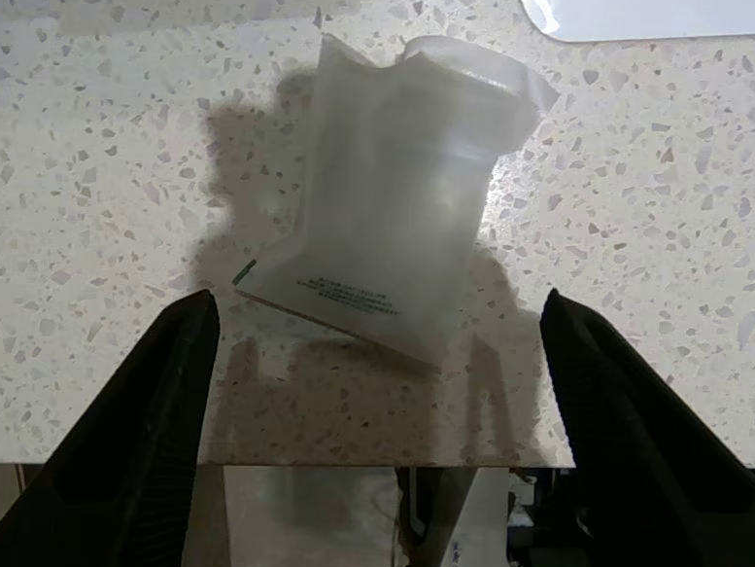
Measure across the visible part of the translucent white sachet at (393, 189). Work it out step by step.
Real size ≈ 8.3 cm
Edge pixels: (338, 331), (452, 38)
Size in pixels = √((452 - 338)² + (331 - 38)²) = 314 px
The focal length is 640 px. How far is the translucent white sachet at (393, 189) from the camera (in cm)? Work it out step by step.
Depth = focal length · real size / size in pixels = 640 · 8.3 / 314 = 16.9 cm
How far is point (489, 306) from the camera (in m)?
0.196
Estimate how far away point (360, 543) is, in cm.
122.5
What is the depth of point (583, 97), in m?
0.178
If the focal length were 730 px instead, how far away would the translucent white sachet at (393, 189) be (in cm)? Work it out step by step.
Depth = focal length · real size / size in pixels = 730 · 8.3 / 314 = 19.3 cm
